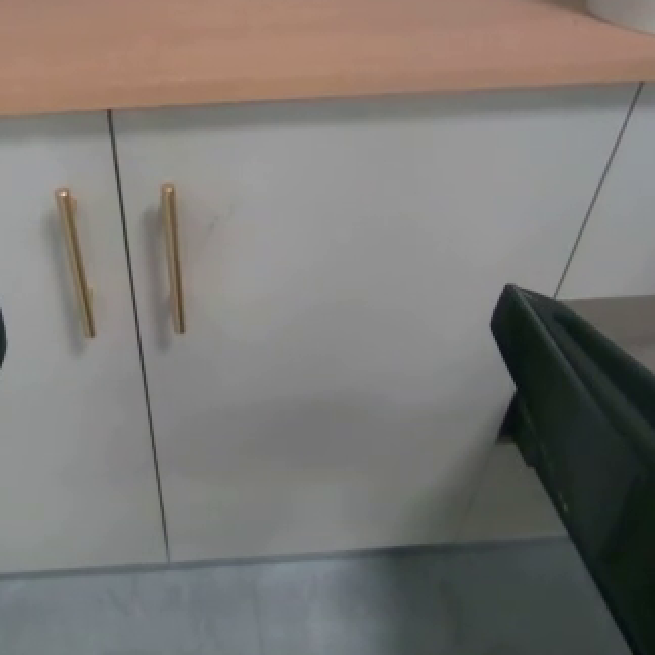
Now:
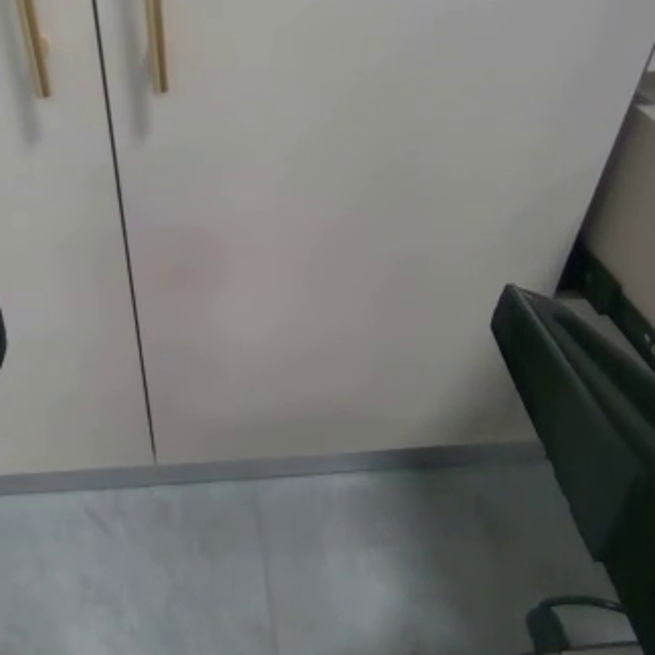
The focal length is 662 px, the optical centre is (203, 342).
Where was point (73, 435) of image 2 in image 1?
[100, 541]
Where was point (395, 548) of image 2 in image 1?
[370, 627]
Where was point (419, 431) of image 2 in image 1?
[390, 532]
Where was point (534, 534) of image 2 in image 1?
[488, 615]
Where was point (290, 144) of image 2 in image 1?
[278, 350]
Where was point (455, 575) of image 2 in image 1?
[420, 652]
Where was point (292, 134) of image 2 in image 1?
[280, 343]
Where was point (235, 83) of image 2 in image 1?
[236, 315]
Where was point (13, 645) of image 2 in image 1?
out of view
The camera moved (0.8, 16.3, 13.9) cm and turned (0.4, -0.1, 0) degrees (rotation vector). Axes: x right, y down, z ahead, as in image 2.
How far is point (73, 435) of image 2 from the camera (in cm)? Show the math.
Same point in image 1: (100, 541)
Lens distortion: small
Corrected for the turn = (100, 541) rotated by (-0.4, 0.1, 0) degrees = (101, 546)
Shift in y = 546 - 435 = 111 px
Pixels from centre = 546 - 342 = 204 px
Depth = (focal length × move down - pixels from centre × move ahead) / shift = (662 × 16.3 - 204 × 13.9) / 111 = (10790.6 - 2835.6) / 111 = 7955 / 111 = 71.7 cm
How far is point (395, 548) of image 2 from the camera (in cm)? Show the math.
Same point in image 1: (370, 627)
Lens distortion: small
Corrected for the turn = (370, 627) rotated by (-0.4, 0.1, 0) degrees = (372, 633)
Shift in y = 633 - 548 = 85 px
Pixels from centre = 633 - 342 = 291 px
Depth = (focal length × move down - pixels from centre × move ahead) / shift = (662 × 16.3 - 291 × 13.9) / 85 = (10790.6 - 4044.9) / 85 = 6745.7 / 85 = 79.4 cm
